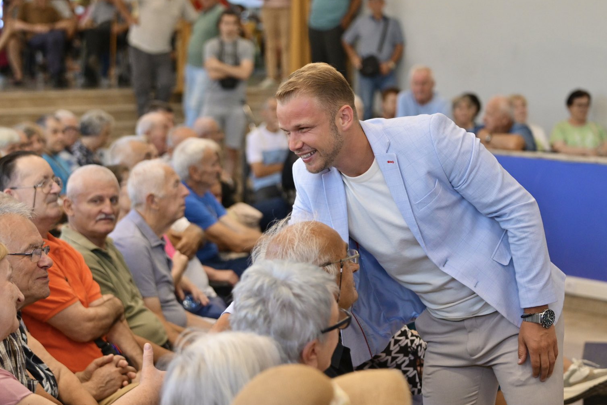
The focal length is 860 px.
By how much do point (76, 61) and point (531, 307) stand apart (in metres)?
11.4

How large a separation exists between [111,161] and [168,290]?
68.4 inches

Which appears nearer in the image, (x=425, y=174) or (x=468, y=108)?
(x=425, y=174)

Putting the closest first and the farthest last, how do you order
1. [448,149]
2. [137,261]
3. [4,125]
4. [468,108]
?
[448,149] < [137,261] < [468,108] < [4,125]

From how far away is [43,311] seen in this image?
9.91 feet

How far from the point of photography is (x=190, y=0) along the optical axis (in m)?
11.1

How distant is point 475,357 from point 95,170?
1890mm

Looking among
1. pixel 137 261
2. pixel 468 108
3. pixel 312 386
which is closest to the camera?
pixel 312 386

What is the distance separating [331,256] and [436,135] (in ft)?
1.43

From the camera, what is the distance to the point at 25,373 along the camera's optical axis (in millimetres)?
2486

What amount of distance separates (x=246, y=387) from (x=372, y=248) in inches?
45.5

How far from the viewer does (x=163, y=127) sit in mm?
6752

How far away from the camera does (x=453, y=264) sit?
236cm

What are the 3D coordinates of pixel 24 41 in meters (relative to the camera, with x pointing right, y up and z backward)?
(-3.56, 2.06, -10.91)

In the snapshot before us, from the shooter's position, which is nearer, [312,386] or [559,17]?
[312,386]

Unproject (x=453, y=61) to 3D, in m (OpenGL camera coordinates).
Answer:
(1.62, 1.53, -9.46)

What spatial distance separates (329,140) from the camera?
2.31 metres

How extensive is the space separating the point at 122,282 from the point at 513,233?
6.13ft

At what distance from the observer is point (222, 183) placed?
6644mm

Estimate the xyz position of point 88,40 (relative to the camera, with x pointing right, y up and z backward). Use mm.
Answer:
(-2746, 2069, -10921)

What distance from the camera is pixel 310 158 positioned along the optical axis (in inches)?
92.2

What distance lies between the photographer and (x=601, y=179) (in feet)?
19.2

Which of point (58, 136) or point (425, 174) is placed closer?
point (425, 174)
